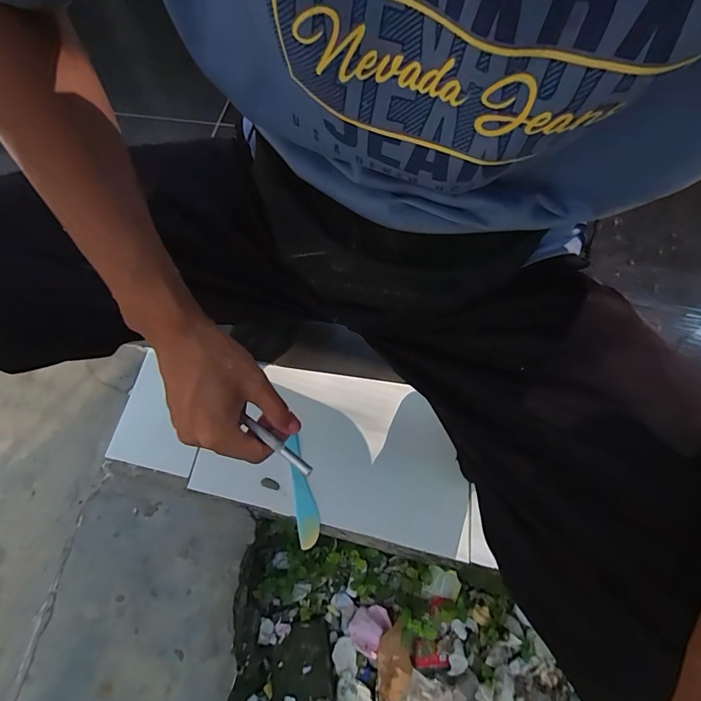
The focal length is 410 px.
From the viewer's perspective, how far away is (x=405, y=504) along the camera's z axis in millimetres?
640

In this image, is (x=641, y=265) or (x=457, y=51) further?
(x=641, y=265)

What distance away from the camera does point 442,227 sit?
0.296m

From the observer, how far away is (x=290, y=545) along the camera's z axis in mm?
626

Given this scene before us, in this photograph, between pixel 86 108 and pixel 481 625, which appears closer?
pixel 86 108

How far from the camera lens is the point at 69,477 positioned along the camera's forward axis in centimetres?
59.6

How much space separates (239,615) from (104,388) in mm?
394

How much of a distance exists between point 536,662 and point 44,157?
2.782 ft

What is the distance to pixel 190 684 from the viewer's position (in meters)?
0.493

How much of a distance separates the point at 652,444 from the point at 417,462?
447 mm

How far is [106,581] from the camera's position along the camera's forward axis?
21.02 inches

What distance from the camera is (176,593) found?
1.749ft

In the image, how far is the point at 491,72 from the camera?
166 millimetres

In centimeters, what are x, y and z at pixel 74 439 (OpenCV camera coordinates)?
(-41.8, 13.5, 62.3)

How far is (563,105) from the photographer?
0.554ft

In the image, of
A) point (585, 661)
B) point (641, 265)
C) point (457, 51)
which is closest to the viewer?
point (457, 51)

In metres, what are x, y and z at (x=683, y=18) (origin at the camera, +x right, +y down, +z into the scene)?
(0.110, -0.109, 0.135)

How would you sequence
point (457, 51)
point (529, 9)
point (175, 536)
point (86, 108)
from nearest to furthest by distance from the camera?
point (529, 9)
point (457, 51)
point (86, 108)
point (175, 536)

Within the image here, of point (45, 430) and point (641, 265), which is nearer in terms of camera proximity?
point (45, 430)

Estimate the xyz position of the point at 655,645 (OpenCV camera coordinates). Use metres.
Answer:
(0.154, 0.149, 0.207)

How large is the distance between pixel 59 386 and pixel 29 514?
0.188 meters

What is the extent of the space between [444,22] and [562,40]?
4.5 centimetres

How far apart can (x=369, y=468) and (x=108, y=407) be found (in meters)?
0.428
